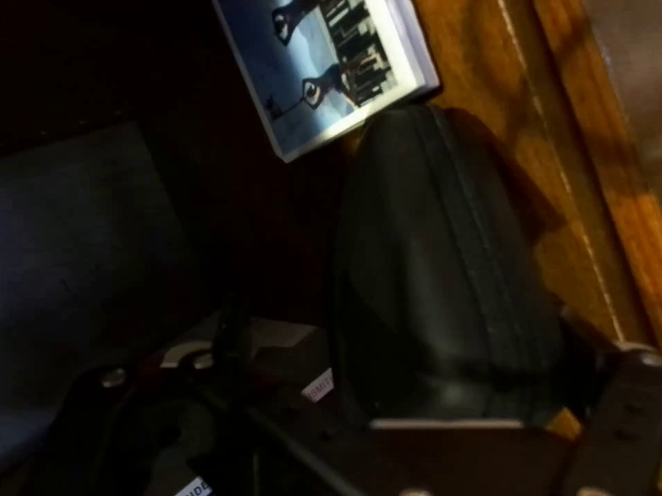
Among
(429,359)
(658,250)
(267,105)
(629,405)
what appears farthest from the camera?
(267,105)

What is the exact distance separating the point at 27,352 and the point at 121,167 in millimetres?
187

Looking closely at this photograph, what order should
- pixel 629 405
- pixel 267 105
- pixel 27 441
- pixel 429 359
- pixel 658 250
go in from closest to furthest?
pixel 629 405, pixel 429 359, pixel 658 250, pixel 267 105, pixel 27 441

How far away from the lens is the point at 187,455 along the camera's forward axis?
0.114 metres

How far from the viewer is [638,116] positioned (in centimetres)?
18.2

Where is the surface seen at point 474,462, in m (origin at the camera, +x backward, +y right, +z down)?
(-0.088, 0.024, 0.037)

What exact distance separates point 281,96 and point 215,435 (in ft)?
0.675

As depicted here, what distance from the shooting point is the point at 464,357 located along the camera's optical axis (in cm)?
14.3

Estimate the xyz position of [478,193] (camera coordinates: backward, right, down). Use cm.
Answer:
(-16.1, 4.5, -1.7)

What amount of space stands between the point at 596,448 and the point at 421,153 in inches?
4.16

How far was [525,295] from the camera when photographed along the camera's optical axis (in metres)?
0.148

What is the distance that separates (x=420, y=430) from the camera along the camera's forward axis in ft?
0.314

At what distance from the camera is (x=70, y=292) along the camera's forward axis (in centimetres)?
43.7

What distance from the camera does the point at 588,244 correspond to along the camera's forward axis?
192mm

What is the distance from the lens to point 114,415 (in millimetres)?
92

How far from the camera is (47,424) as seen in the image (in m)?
0.418

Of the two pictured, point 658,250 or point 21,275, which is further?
point 21,275

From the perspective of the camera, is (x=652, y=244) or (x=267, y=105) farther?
(x=267, y=105)

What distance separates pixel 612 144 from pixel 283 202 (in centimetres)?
20.5

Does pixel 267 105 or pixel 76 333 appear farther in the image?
pixel 76 333

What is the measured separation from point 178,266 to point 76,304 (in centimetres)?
10.1

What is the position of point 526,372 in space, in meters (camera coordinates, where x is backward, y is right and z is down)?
(-0.140, 0.052, 0.033)

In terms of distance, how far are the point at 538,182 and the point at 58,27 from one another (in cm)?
26.2
